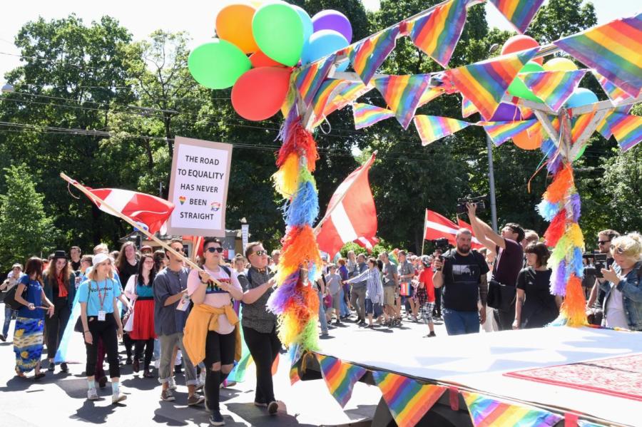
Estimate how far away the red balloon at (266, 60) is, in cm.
671.5
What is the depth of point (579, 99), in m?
7.371
